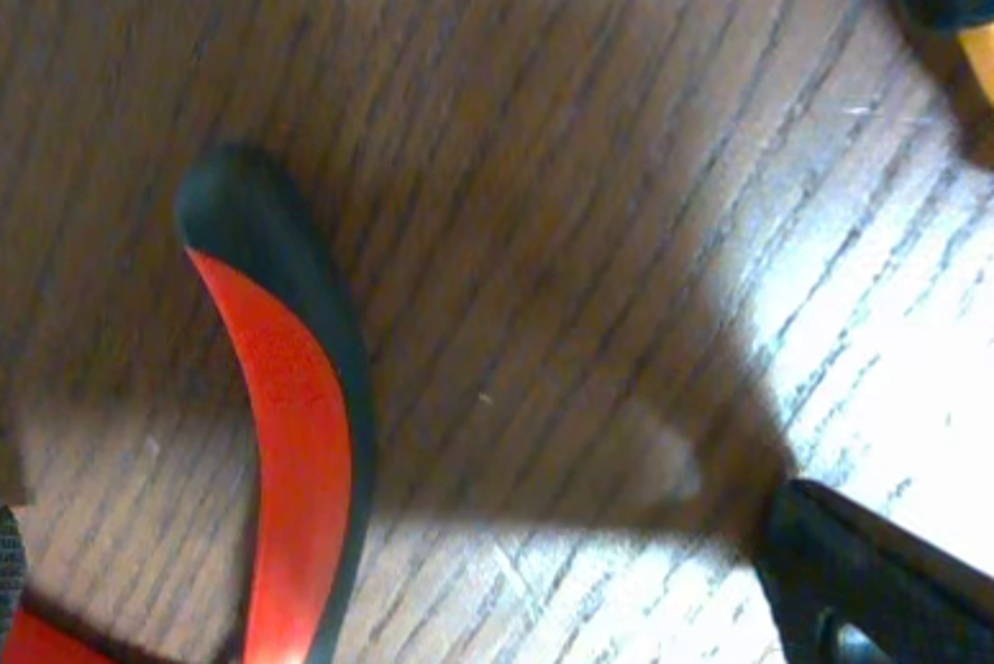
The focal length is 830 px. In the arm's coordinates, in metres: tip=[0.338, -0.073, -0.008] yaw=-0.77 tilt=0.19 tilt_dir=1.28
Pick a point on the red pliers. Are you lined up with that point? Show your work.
Red pliers: pixel (290, 429)
Spot straight below the gripper: (387, 522)
Offset right in the picture ≈ -0.009 m
Offset up in the picture ≈ 0.018 m
Picture right, in the arm's axes = (cos(yaw), sin(yaw)) = (cos(-0.77), sin(-0.77)) = (0.718, -0.696)
Picture up, in the arm's axes = (-sin(yaw), cos(yaw)) = (0.696, 0.718)
Move = offset right × picture right + offset up × picture up = -0.009 × (0.718, -0.696) + 0.018 × (0.696, 0.718) = (0.006, 0.019) m
New position = tip + move = (0.338, -0.073) + (0.006, 0.019) = (0.344, -0.054) m
Length of the move = √(0.006² + 0.019²) = 0.01992 m
Lined up (within 0.02 m)? 0.01992 < 0.02, so yes
